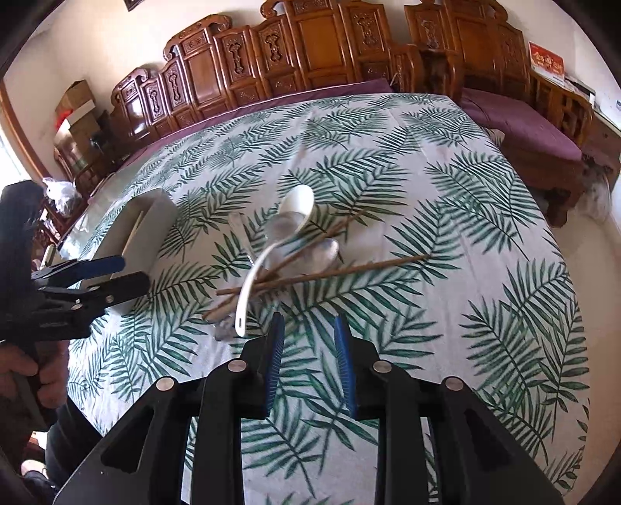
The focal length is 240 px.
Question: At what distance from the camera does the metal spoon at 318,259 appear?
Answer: Maybe 23.4 cm.

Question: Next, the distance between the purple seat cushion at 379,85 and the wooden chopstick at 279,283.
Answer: That's roughly 106.5 cm.

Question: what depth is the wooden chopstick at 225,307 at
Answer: Close to 22.8 cm.

